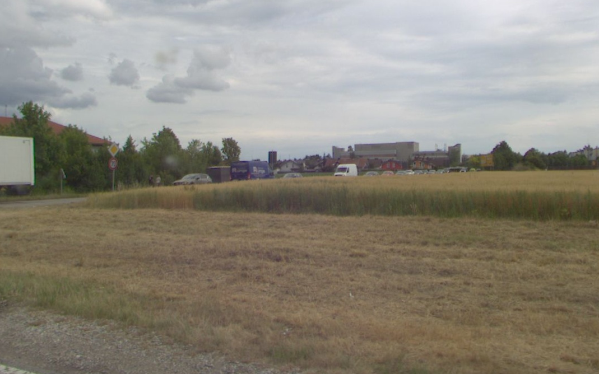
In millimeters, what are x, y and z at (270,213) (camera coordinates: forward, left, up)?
(20908, 1105, -934)

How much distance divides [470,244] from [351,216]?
24.0 feet

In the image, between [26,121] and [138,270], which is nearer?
[138,270]

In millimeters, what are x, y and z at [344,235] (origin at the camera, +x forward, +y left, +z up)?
(13861, -1127, -1178)

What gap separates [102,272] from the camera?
9067 mm

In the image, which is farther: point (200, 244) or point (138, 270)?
point (200, 244)

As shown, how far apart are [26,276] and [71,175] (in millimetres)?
47694

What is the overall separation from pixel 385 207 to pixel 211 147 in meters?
57.2

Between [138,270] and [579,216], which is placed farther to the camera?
[579,216]

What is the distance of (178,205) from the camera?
2289 centimetres

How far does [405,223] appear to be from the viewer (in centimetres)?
1637

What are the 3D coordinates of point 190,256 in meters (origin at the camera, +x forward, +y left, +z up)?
(10.41, 2.05, -1.25)

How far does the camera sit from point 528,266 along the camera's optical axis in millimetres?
9336

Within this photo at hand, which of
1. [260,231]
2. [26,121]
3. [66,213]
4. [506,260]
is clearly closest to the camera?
[506,260]

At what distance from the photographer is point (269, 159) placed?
73005 millimetres

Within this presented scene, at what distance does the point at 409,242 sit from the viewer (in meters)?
12.8

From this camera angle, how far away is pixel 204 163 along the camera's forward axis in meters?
71.7

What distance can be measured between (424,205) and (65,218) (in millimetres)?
12539

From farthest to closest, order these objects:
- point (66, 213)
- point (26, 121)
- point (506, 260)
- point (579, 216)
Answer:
point (26, 121) → point (66, 213) → point (579, 216) → point (506, 260)

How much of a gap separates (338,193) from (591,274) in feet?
40.7

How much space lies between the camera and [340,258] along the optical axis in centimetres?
1034

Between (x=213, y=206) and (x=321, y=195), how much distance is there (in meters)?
4.78

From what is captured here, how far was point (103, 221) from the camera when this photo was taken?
57.3 feet
